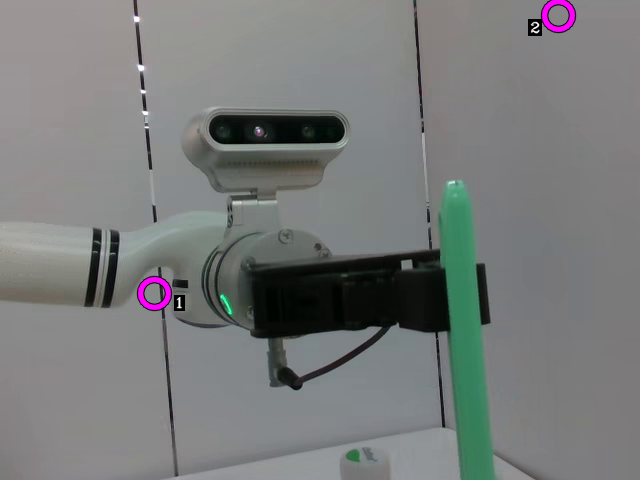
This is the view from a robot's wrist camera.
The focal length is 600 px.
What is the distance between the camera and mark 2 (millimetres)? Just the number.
657
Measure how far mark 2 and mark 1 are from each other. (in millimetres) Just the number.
594
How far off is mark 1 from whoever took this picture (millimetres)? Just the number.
815
